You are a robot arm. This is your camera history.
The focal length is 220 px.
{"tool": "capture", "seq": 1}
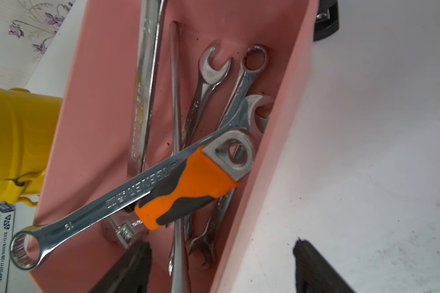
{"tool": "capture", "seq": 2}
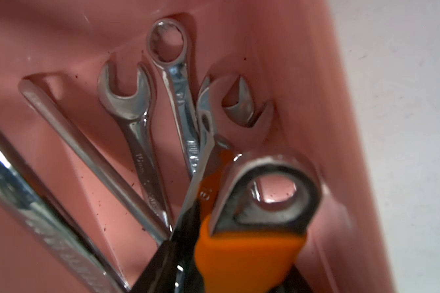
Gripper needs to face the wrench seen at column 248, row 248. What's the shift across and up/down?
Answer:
Shift it 9 millimetres to the right and 32 millimetres up.
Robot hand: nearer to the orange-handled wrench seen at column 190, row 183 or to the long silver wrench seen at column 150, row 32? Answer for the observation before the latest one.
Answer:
My pick is the orange-handled wrench.
